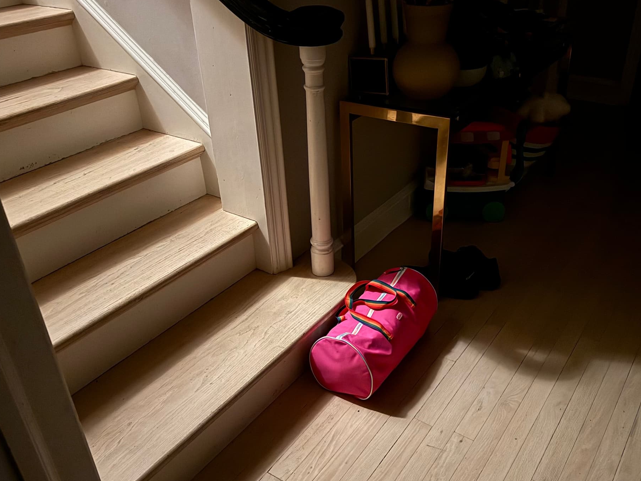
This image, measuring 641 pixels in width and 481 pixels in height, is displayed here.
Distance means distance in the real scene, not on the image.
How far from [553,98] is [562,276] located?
864 mm

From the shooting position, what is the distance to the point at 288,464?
5.06ft

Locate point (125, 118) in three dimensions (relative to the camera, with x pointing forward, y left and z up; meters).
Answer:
(2.19, 0.72, 0.45)

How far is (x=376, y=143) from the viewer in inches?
90.4

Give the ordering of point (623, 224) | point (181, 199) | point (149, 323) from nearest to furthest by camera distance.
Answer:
point (149, 323) → point (181, 199) → point (623, 224)

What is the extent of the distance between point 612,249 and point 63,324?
6.48 feet

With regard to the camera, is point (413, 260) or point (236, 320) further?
point (413, 260)

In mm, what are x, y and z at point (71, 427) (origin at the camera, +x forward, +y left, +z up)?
(1122, 467, -351)

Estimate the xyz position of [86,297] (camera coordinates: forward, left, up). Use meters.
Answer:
(1.64, 0.64, -0.16)

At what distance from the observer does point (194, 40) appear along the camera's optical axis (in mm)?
1918

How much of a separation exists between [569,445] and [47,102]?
1830mm

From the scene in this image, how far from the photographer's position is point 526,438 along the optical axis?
158 centimetres

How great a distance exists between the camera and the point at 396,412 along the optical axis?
1.68 metres

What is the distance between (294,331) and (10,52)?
139 cm

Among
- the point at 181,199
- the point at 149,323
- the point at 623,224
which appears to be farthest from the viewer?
the point at 623,224

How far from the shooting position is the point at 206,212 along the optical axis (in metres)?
2.05

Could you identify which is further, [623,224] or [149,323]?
[623,224]

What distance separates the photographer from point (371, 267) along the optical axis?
2263 mm

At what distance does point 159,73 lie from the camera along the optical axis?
2.07m

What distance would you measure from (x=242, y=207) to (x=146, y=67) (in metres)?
0.62

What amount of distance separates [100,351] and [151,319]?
0.58ft

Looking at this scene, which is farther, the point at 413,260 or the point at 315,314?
the point at 413,260

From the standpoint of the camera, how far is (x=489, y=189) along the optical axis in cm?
245
